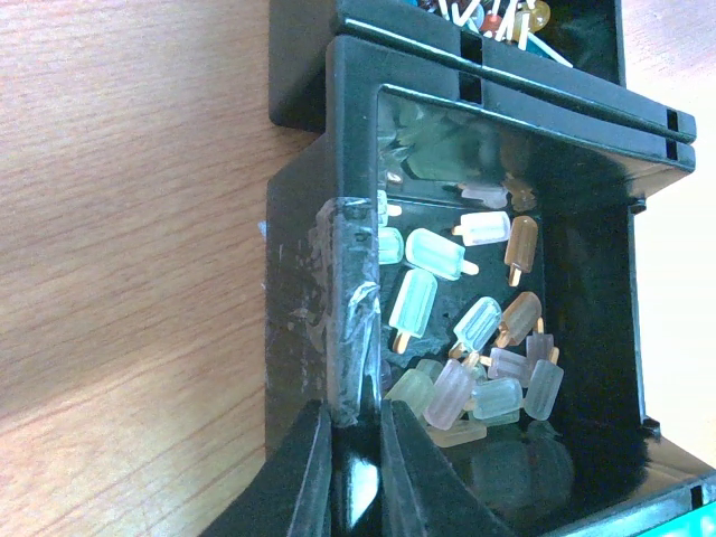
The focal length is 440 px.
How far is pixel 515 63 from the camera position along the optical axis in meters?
0.112

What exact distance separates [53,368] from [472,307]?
0.515 feet

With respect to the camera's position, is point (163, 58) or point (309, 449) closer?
point (309, 449)

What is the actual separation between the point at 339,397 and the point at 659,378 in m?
0.269

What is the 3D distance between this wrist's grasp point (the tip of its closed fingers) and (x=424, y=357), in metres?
0.091

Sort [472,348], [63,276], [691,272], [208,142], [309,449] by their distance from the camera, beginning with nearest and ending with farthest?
[309,449], [63,276], [208,142], [472,348], [691,272]

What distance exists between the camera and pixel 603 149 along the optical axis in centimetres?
13.1

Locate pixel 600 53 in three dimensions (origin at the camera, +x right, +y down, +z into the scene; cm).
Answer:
(11.6, -10.3, 20.4)

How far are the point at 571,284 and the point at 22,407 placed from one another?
220 millimetres

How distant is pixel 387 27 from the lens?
9.5cm

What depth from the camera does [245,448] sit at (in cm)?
14.8

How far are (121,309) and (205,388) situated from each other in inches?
1.44

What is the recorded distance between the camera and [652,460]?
0.534 ft

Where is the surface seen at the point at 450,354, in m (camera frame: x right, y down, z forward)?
(0.041, 0.036, 0.187)

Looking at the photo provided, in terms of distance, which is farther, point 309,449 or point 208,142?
point 208,142

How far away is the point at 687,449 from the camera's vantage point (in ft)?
0.916

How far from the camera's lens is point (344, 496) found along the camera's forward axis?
0.085 m

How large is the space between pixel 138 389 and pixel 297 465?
9.1cm

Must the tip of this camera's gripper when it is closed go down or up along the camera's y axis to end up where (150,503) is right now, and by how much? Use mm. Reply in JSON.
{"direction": "down", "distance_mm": 37}

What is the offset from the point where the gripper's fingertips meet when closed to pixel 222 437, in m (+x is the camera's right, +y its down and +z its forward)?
(-0.044, 0.021, 0.049)

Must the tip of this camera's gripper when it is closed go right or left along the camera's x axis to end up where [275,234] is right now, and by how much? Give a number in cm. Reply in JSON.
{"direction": "left", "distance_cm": 2.5}

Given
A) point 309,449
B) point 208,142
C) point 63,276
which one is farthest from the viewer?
point 208,142

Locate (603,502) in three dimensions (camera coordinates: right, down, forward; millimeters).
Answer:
(77, 71, 133)

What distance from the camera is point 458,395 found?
180 mm

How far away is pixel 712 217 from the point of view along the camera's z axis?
0.317 meters

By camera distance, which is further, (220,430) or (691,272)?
(691,272)

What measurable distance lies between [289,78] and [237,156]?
38 mm
